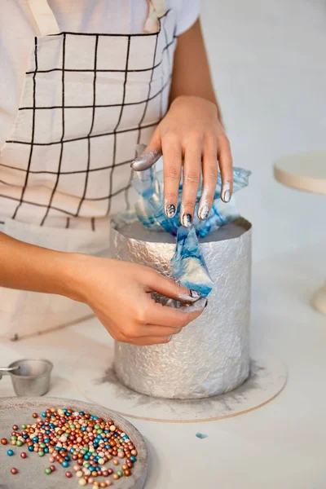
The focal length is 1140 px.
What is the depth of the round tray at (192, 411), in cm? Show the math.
Edges: (77, 396), (285, 386)
Actual size ~ 23.5 cm
Size in pixels = sqrt((285 - 77)**2 + (396 - 386)**2) = 208 px
Distance = focal length * actual size / size in pixels = 1140 * 23.5 / 208 = 128.8 cm
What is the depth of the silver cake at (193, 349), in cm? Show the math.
Edges: (168, 233), (168, 399)
Actual size ~ 18.5 cm
Size in pixels = 399 - 233 = 166 px
Distance = focal length * actual size / size in pixels = 1140 * 18.5 / 166 = 127.0 cm
